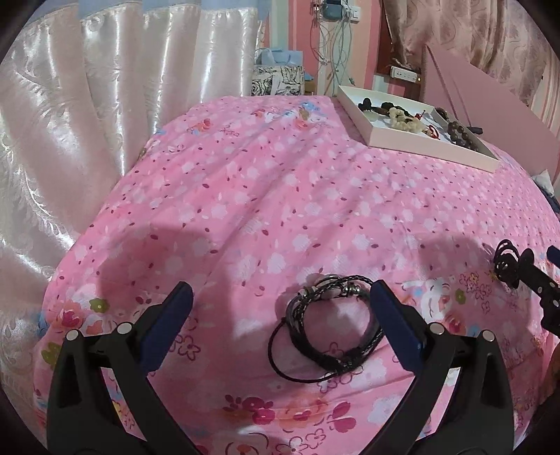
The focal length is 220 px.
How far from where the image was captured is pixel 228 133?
0.915ft

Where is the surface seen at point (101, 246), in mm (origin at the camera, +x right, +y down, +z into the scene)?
(-161, 22, 145)

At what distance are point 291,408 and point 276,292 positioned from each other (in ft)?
0.263

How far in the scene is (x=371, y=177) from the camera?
0.760 feet

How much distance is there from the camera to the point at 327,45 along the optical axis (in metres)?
0.761

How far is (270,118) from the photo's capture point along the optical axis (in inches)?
12.37

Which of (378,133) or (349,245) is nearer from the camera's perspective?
(349,245)

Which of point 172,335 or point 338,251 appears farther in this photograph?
point 338,251

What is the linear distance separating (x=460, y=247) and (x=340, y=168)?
163mm

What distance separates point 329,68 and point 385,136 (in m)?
0.870

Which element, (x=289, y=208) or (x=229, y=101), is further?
(x=229, y=101)

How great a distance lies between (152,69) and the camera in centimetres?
25.3

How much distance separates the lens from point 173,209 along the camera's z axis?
169 mm

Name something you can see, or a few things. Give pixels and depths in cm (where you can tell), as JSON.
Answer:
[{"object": "black braided cord bracelet", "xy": [330, 327]}, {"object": "tray", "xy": [420, 149], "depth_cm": 27.3}]

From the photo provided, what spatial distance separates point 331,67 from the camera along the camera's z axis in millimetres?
844

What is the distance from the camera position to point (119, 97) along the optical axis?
0.186 m

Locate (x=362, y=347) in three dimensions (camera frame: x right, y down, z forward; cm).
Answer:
(5.2, 7.9, 11.4)

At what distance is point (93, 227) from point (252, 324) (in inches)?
7.27
